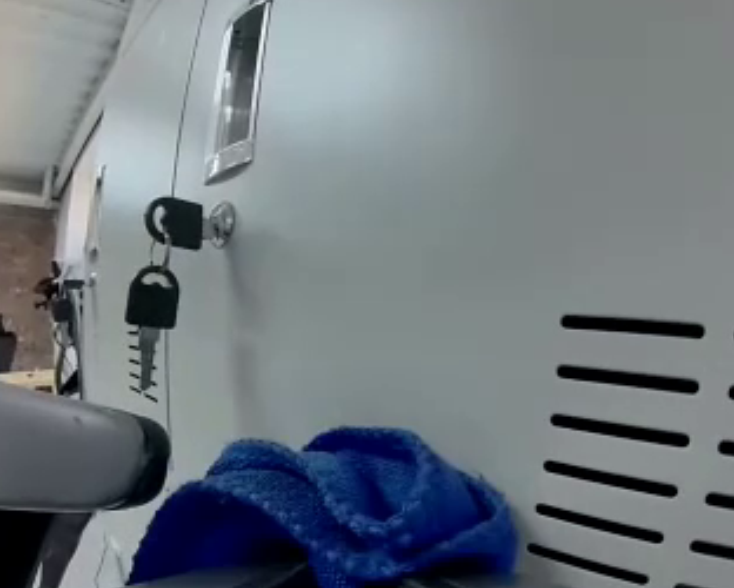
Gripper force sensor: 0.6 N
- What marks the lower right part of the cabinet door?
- Rows of dark horizontal slots
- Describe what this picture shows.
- A bunched-up blue cloth sits in front of a pale grey metal cabinet that has keys hanging from its lock.
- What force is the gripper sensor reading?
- The gripper force sensor reads 0.6 N.
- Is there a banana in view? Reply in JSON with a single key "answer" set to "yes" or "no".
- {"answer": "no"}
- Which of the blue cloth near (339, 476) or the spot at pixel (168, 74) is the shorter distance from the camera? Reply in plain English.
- Between the blue cloth near (339, 476) and the spot at pixel (168, 74), the one that comes first in depth is the blue cloth near (339, 476).
